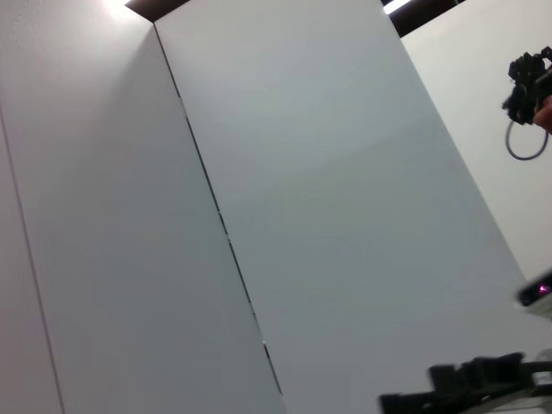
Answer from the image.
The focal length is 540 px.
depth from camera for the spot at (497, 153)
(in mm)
2332 mm.
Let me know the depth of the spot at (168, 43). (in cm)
108.9 cm.
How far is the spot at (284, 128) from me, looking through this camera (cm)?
95.6 cm.
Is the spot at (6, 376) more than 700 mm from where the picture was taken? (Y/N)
N.
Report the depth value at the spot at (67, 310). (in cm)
60.2 cm.
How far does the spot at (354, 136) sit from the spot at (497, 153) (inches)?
64.9 in.
